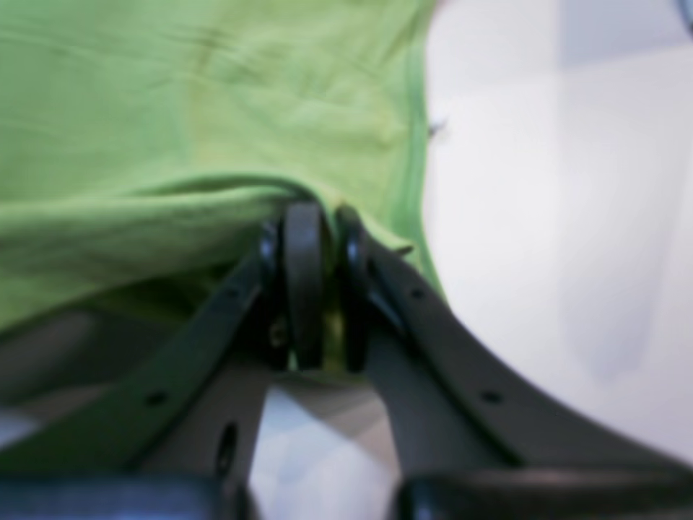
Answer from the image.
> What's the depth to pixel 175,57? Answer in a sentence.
It's about 0.195 m away.
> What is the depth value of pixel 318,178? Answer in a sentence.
The camera is 0.204 m from pixel 318,178.
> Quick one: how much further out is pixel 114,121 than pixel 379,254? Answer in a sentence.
Pixel 114,121 is 0.086 m farther back.
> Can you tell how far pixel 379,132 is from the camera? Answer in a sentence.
Its depth is about 0.218 m.
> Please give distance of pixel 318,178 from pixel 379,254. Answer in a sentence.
It comes to 0.117 m.
